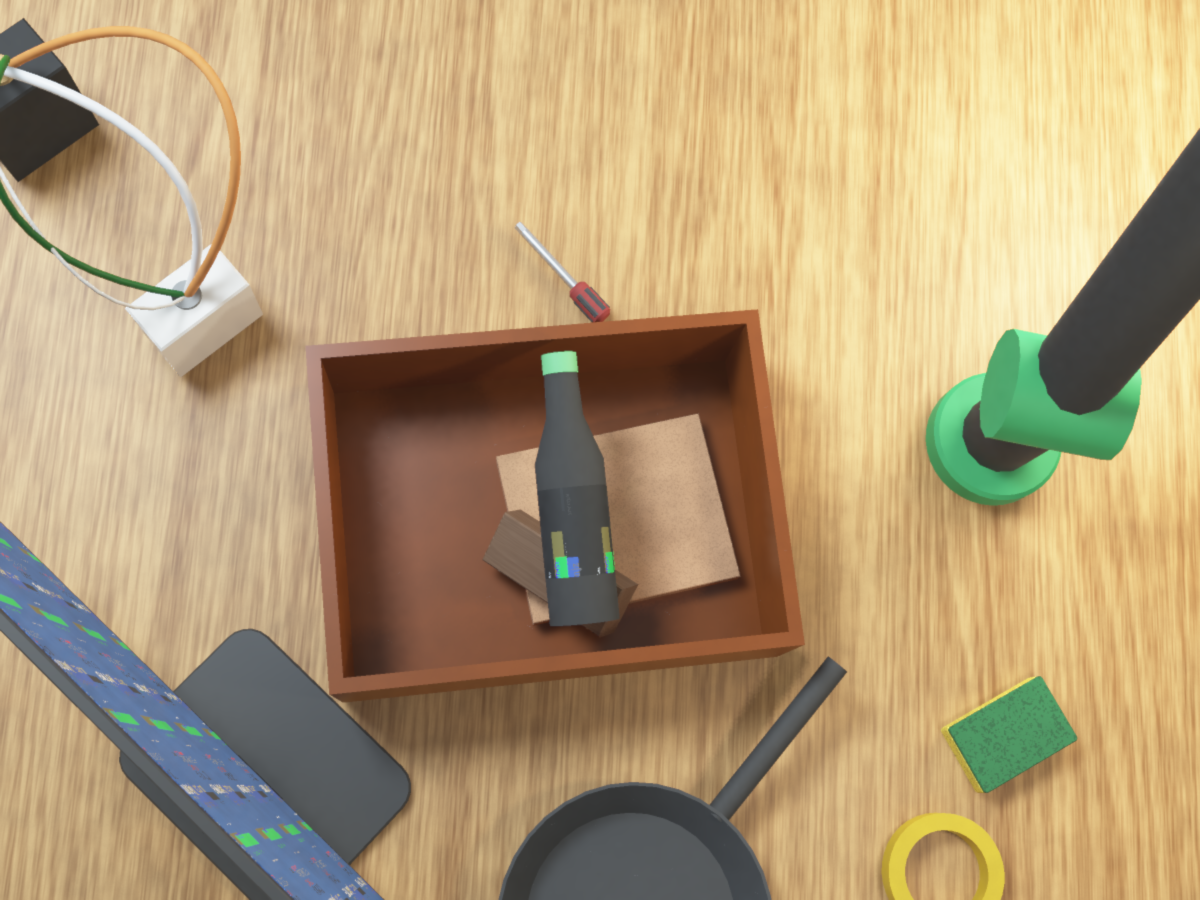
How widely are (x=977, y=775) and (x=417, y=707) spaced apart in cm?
51.0

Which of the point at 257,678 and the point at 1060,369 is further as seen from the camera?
the point at 257,678

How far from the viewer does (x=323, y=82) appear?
1.443 metres

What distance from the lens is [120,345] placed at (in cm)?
136.7

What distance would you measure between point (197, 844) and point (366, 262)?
0.557m

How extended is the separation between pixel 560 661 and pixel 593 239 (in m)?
0.440

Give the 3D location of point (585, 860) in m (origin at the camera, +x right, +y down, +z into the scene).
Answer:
(-0.013, 0.365, 1.291)

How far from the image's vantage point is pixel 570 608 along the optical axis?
47.78 inches

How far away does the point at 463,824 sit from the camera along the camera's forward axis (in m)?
1.293

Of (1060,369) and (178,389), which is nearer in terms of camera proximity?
(1060,369)

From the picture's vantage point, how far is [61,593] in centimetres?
112.8

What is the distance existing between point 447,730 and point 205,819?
0.501 meters

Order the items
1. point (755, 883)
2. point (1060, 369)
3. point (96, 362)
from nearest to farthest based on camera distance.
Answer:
point (1060, 369)
point (755, 883)
point (96, 362)

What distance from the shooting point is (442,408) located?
1.374 meters

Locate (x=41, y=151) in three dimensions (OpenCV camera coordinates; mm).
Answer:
(-530, -283, 1379)

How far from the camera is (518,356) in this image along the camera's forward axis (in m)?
1.317

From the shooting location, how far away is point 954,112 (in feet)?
4.888

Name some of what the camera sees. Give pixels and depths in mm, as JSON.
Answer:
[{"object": "bottle", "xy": [573, 505], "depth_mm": 1217}, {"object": "screwdriver", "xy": [578, 290], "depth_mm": 1392}]
